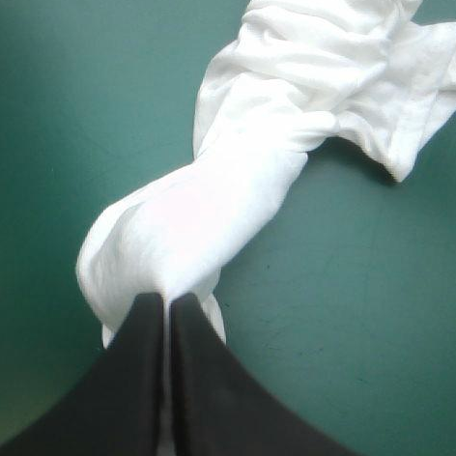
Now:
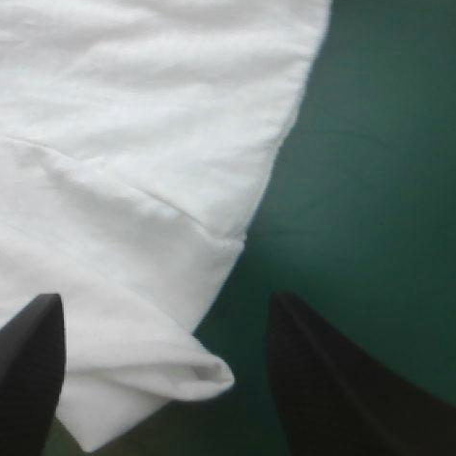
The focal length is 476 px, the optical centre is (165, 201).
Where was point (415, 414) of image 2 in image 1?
on the gripper
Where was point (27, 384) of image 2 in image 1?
on the gripper
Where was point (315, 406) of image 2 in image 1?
on the gripper
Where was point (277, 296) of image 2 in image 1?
on the gripper
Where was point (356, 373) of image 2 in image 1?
on the gripper
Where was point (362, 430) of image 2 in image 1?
on the gripper
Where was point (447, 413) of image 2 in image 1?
on the gripper
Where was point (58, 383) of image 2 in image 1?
on the gripper
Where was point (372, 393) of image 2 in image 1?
on the gripper
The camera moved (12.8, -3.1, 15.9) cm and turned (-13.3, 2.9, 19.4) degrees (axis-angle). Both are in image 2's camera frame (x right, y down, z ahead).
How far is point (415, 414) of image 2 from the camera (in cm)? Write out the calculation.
Match in image 1: it moves with the camera, so can't triangulate
Depth ≈ 6.8 cm
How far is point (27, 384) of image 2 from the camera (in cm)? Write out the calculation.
Match in image 1: it moves with the camera, so can't triangulate
Depth ≈ 9.2 cm
